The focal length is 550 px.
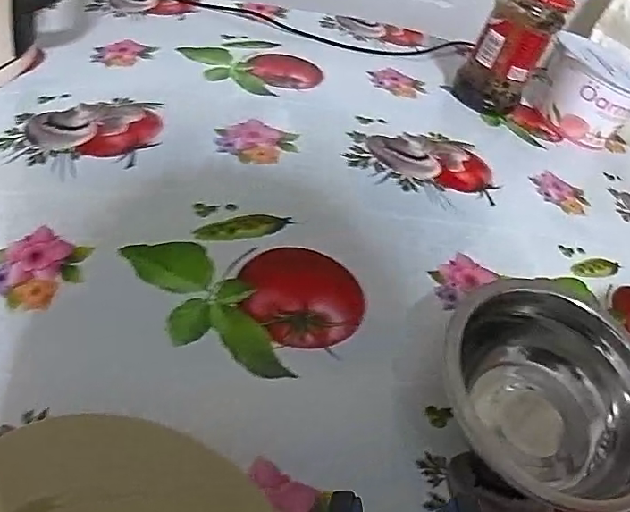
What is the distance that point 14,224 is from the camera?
0.918 ft

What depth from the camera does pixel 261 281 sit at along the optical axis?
285 millimetres

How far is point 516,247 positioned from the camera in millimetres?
353

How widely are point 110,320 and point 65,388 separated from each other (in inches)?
1.62

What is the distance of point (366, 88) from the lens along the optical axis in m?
0.47

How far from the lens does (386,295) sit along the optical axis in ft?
0.97

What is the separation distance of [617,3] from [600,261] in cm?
43.8

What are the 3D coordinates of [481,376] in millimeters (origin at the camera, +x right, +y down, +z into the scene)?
(84, 60, 264)

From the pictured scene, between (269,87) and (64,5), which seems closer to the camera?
(269,87)

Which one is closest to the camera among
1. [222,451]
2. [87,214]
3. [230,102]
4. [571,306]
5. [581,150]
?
[222,451]

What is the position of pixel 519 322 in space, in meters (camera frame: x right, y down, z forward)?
(0.104, 0.032, 0.266)

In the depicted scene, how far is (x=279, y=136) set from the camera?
1.247 feet

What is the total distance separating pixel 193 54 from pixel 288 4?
26.1 centimetres

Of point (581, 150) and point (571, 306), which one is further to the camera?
point (581, 150)

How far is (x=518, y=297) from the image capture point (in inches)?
10.45

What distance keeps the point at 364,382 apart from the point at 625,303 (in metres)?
0.21

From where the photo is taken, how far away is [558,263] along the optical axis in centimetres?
35.2

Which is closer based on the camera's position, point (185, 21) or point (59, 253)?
point (59, 253)

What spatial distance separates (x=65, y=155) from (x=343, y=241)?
0.19 m

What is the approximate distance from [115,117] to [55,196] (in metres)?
0.09

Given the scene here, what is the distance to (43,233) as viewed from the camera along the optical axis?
0.28 meters

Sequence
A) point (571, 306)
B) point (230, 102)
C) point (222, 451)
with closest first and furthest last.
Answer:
point (222, 451) < point (571, 306) < point (230, 102)

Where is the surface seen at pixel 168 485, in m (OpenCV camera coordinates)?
(-0.053, 0.076, 0.174)
